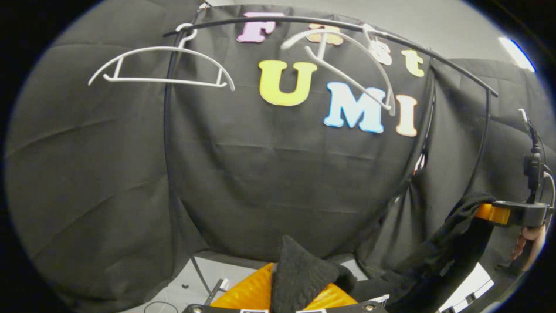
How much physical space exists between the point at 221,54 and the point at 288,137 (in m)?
0.683

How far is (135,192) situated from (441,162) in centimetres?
178.3

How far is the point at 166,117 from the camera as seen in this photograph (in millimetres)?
419

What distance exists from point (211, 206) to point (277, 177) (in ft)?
1.554

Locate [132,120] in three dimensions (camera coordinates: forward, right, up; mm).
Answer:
(678, -691, 213)

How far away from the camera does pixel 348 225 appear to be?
1.111m

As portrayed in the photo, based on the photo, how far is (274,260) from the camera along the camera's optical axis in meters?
1.144

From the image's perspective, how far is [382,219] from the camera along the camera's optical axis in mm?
1164

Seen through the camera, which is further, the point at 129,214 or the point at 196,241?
the point at 196,241

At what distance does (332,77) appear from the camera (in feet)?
3.047

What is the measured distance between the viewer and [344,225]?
1110mm

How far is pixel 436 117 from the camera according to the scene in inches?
36.39

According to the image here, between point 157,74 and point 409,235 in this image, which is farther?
point 409,235

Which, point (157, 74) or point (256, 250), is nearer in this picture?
point (157, 74)

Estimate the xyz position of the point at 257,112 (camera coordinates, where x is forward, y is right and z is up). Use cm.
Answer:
(99.0, -11.1, 27.3)

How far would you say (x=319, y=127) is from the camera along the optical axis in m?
1.009

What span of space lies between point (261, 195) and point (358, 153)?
63.8 cm

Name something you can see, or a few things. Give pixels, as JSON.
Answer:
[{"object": "black knitted garment", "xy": [434, 261]}, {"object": "black clothes rail", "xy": [328, 22]}]
